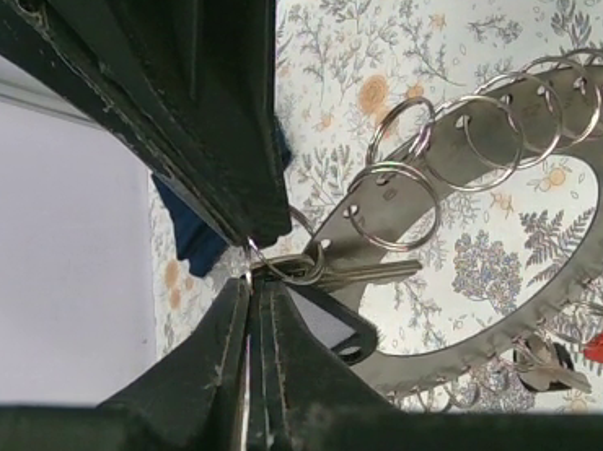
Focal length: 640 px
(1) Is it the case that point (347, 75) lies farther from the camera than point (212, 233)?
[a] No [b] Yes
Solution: a
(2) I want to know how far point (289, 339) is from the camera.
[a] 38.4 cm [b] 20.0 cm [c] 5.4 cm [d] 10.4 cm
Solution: d
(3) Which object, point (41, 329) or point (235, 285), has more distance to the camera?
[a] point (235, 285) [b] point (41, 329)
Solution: b
